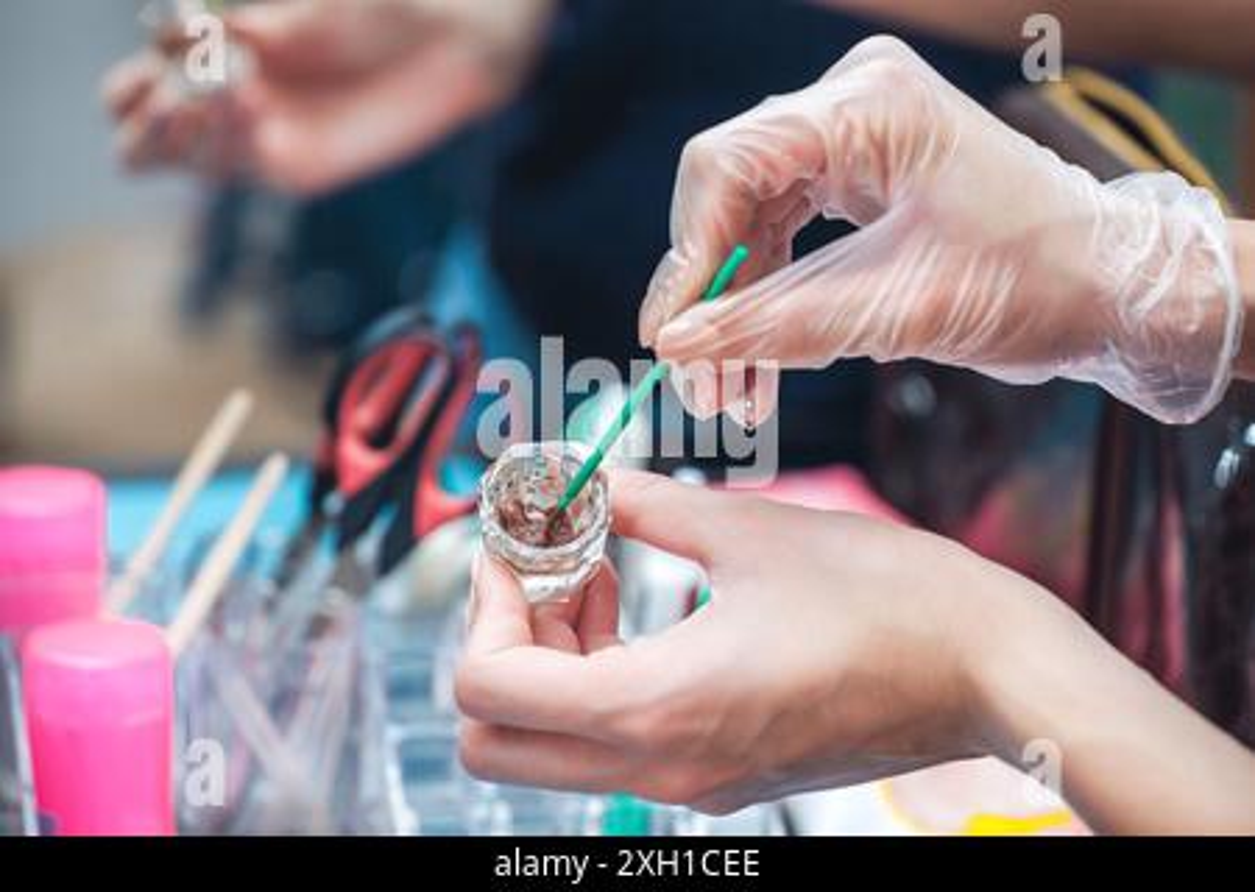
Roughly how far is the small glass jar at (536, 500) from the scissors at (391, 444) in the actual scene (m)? 0.15 m.
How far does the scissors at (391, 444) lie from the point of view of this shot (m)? 0.88 m.
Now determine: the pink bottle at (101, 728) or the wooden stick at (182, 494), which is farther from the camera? The wooden stick.
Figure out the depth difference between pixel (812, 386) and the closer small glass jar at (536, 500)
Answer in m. 0.40 m.
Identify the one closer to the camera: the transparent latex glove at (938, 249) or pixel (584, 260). The transparent latex glove at (938, 249).
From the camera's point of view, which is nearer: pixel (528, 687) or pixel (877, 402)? Pixel (528, 687).
